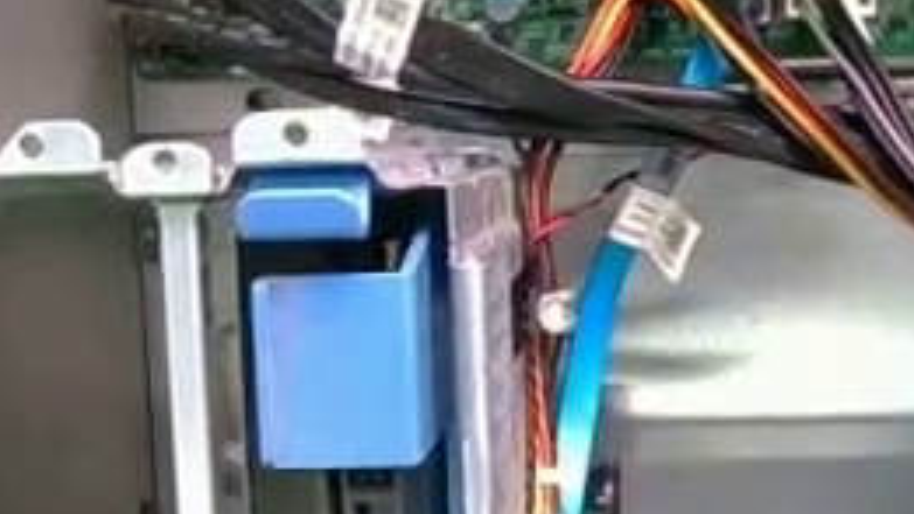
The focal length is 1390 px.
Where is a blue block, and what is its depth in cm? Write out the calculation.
Position in the image: (341, 340)
Opposite edges: (340, 275), (350, 467)
Size in pixels = √((350 - 340)² + (467 - 275)²) = 192 px
Actual size ≈ 2.6 cm
Distance = focal length · actual size / size in pixels = 1390 · 2.6 / 192 = 18.8 cm
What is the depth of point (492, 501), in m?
0.200
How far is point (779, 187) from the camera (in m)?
0.334
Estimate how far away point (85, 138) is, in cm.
18.3
